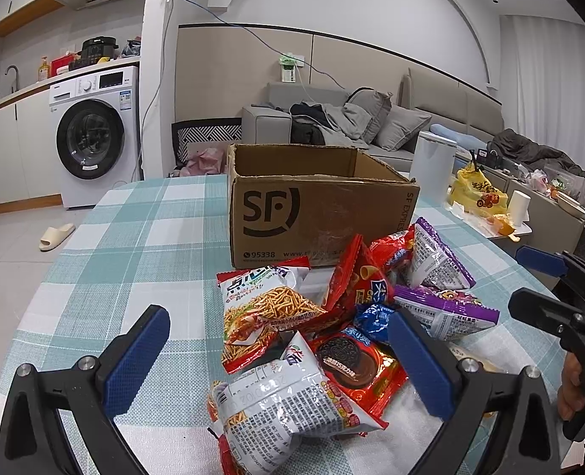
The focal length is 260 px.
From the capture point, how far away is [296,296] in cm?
19.1

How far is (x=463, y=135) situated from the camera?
2116mm

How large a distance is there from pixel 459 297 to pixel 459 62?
11.838ft

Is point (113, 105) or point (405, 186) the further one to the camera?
point (113, 105)

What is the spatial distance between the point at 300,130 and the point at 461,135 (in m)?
1.84

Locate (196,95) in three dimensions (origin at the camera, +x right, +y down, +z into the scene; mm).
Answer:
(-774, -1163, 1805)

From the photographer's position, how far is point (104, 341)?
178 millimetres

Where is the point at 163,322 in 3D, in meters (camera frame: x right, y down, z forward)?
(-0.055, 0.037, 0.099)

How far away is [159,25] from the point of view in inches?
39.02

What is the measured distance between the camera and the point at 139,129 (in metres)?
1.30

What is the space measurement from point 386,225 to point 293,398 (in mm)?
218

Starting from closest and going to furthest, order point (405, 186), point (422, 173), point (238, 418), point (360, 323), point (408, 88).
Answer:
1. point (238, 418)
2. point (360, 323)
3. point (405, 186)
4. point (422, 173)
5. point (408, 88)

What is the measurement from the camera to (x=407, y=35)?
1955 mm

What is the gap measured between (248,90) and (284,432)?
7.401 ft

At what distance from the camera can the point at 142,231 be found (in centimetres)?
34.4

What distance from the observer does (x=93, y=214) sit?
1.229ft

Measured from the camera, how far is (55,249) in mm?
973

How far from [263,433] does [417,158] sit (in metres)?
0.92

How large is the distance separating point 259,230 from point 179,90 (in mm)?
2100

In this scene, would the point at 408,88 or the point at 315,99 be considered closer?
the point at 315,99

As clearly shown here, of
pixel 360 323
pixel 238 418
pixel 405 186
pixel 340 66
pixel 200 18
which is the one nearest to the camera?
pixel 238 418

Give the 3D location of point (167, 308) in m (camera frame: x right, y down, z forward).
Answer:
(-0.122, 0.070, 0.229)

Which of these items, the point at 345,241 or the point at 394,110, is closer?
the point at 345,241
